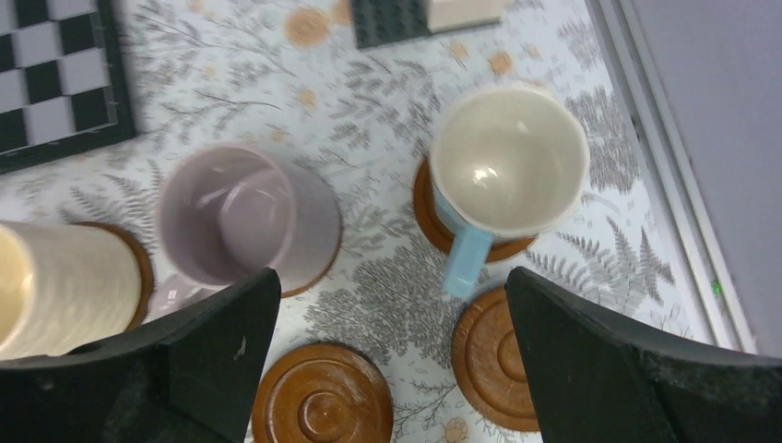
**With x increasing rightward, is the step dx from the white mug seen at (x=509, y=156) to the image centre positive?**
no

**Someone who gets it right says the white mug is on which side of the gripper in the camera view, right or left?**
right

